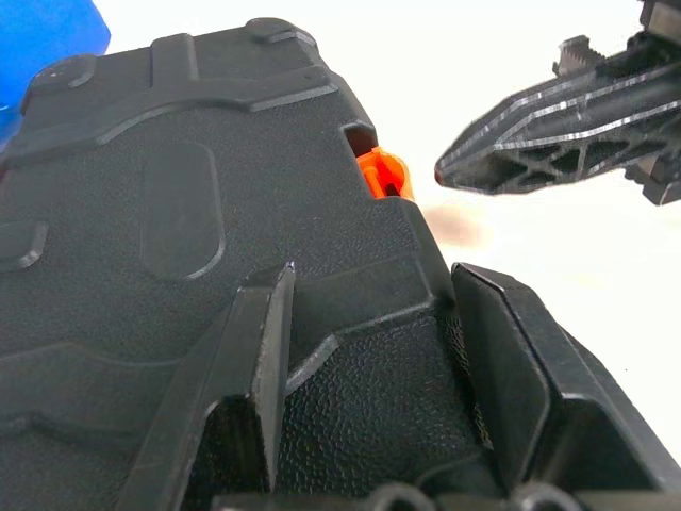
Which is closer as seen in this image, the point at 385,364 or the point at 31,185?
the point at 385,364

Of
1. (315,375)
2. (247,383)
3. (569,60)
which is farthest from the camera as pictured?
(569,60)

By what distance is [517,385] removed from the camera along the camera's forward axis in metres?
0.069

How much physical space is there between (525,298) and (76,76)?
7.20 inches

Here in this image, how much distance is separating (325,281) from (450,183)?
0.047m

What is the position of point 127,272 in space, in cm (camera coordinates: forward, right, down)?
(10.8, -5.5, 0.3)

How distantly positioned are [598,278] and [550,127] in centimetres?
6.8

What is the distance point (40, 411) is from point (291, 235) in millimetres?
67

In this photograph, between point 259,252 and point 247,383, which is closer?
point 247,383

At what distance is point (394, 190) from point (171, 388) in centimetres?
9.0

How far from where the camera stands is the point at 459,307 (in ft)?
0.325

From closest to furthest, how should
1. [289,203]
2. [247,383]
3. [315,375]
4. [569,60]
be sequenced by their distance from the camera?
[247,383], [315,375], [289,203], [569,60]

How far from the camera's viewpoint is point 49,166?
0.447 ft

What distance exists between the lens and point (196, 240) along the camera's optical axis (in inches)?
4.45

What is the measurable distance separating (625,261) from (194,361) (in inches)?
6.18

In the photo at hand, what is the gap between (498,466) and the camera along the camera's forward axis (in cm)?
7.9

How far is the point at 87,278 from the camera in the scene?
0.108 meters

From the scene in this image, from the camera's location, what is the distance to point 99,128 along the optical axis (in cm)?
14.3

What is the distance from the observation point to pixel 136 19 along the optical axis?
0.293 metres

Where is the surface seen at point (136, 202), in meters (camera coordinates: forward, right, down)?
(0.123, -0.060, -0.017)

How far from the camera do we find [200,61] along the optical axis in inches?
6.61

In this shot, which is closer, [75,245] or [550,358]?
[550,358]

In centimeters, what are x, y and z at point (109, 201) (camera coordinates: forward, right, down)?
(12.4, -6.9, -1.7)
